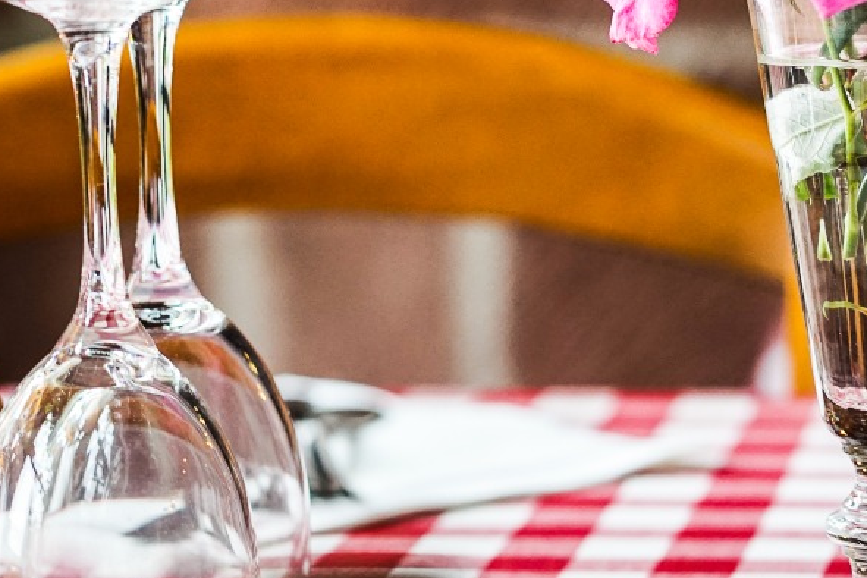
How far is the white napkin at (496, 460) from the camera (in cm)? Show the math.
Edges: (311, 526), (715, 454)
Actual span: about 13.0 cm
Span in the image = sqrt((715 - 311)^2 + (526 - 454)^2) = 410 px
Focal length: about 4580 px
Distance from the camera = focal length * actual span / span in the image = 4580 * 13.0 / 410 = 145.2 cm
